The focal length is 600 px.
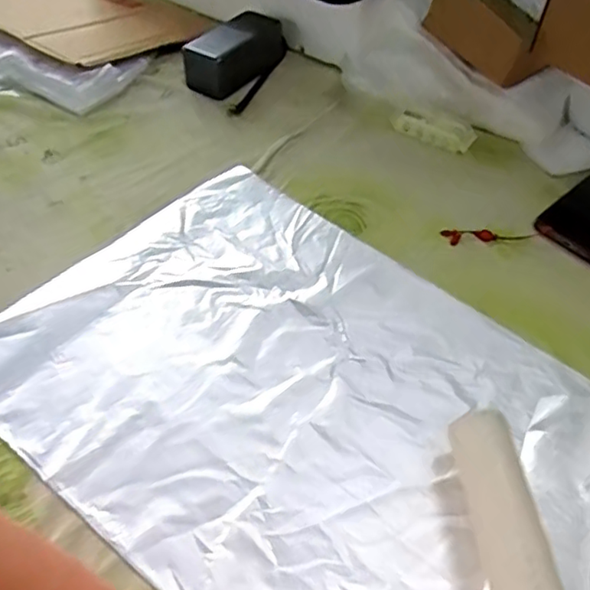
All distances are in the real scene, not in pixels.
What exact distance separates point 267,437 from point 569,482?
199mm

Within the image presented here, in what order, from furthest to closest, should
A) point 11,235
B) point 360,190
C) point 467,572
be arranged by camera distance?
point 360,190 > point 11,235 > point 467,572

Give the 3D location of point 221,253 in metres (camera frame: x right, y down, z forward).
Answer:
(-0.063, -0.037, 0.529)

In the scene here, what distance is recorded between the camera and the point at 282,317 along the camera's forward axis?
0.483 m

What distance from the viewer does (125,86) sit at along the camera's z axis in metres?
0.693

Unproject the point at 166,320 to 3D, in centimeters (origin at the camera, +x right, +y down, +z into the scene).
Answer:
(-9.8, 1.9, 47.7)

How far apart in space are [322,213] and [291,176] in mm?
61

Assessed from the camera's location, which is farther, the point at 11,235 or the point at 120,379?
the point at 11,235

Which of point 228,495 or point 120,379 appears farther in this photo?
point 120,379

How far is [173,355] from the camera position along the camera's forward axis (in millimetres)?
456

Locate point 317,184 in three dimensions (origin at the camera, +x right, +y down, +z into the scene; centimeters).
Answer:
(2.4, -11.2, 59.8)

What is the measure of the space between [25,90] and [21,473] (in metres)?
0.462

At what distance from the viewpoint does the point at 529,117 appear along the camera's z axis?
2.232 ft

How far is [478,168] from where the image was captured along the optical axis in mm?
629

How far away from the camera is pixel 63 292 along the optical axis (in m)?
0.492

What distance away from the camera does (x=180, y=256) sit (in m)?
0.523

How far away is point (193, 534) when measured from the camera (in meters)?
0.371

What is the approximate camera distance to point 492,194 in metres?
0.596

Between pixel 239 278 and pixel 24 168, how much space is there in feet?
0.840

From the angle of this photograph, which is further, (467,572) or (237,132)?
(237,132)

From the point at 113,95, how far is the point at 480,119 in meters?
0.415

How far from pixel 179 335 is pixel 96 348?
6.0 cm

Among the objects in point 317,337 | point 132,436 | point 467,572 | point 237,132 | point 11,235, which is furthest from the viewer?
point 237,132
